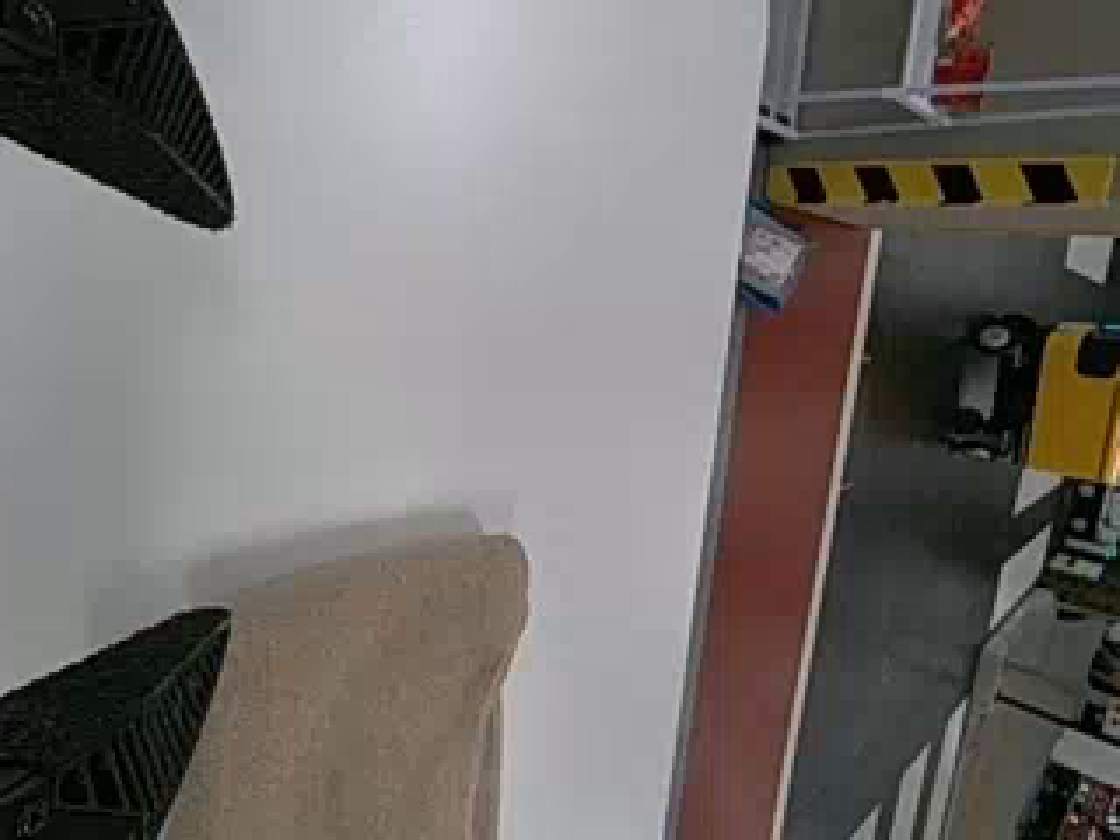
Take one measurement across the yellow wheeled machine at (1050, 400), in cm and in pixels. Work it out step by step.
Physical size ≈ 71.0 cm
Edges: (1036, 467), (1066, 326)
Size in the image = √((1066 − 1036)² + (467 − 326)²) = 144 px
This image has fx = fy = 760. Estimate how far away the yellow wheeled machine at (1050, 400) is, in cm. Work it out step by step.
Distance from the camera = focal length × physical size / size in the image = 760 × 71.0 / 144 = 374.7 cm
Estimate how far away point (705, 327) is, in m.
0.518
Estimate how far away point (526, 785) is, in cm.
47.1
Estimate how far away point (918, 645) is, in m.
4.272
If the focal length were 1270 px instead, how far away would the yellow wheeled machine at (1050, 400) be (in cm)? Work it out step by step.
Distance from the camera = focal length × physical size / size in the image = 1270 × 71.0 / 144 = 626.2 cm
